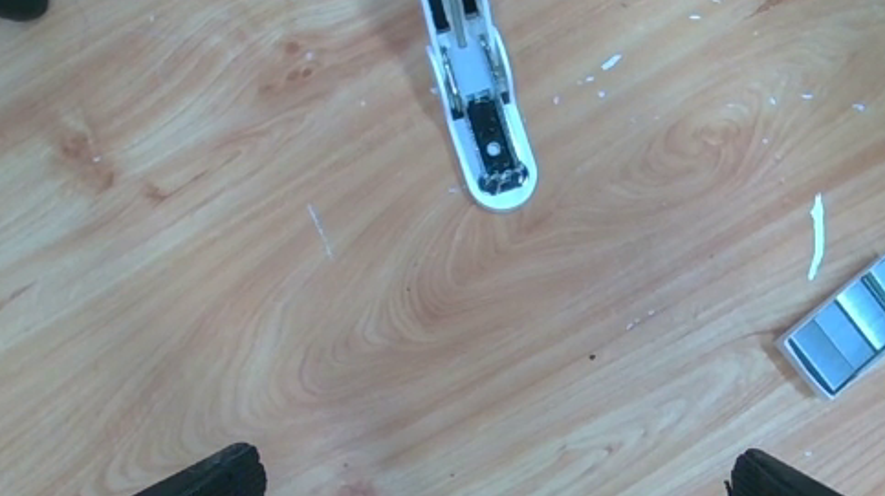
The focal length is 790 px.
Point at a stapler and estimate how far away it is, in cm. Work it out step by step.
Pixel: (469, 61)
Edge pixels: (433, 68), (504, 50)
Size in pixels = sqrt((504 - 433)^2 + (68 - 50)^2) = 73 px
Physical size ≈ 2.7 cm
Distance from the camera = focal length * physical size / size in pixels = 790 * 2.7 / 73 = 29.2 cm
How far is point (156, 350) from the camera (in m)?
0.307
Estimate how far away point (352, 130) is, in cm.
30.9
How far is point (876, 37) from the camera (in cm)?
31.4
